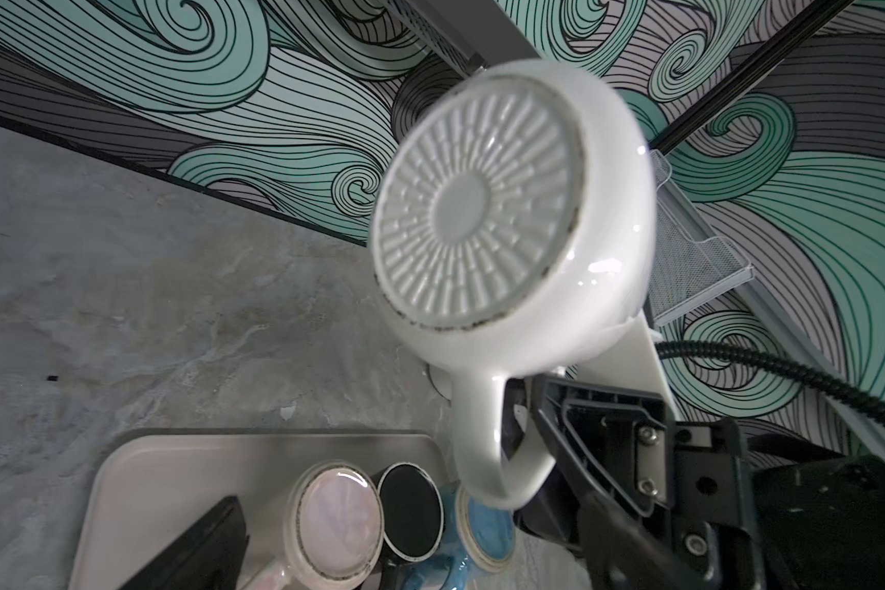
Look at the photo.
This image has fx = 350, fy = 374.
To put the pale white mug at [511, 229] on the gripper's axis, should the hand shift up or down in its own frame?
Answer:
To aim directly at the pale white mug at [511, 229], the end effector must shift, in its own frame, up.
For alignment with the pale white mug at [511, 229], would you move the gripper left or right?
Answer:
Relative to the gripper, the pale white mug at [511, 229] is on the right.
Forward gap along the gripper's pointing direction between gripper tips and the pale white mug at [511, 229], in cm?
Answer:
Projected onto the approach axis, the distance from the fingertips to the pale white mug at [511, 229] comes to 3.2 cm.
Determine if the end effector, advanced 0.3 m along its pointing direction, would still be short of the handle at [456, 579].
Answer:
no
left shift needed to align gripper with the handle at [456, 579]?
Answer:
no
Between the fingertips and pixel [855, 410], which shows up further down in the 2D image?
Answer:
The fingertips are further down in the 2D image.
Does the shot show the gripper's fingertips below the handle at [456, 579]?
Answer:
No.
